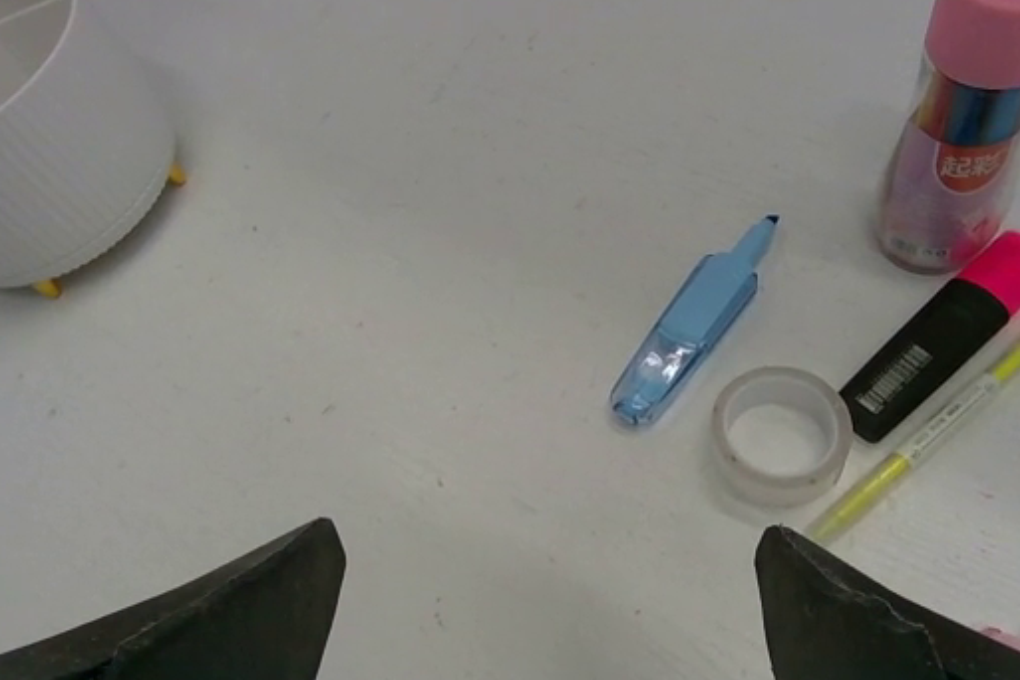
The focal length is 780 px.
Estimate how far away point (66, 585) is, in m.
0.327
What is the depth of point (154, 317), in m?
0.385
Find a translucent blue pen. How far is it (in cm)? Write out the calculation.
Location: (722, 283)
Edges: (675, 299), (720, 335)
Apparent span = √((720 − 675)² + (335 − 299)²) = 58 px
Physical span ≈ 2.4 cm
Depth = focal length × physical span / apparent span = 780 × 2.4 / 58 = 32.3 cm
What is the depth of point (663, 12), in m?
0.418
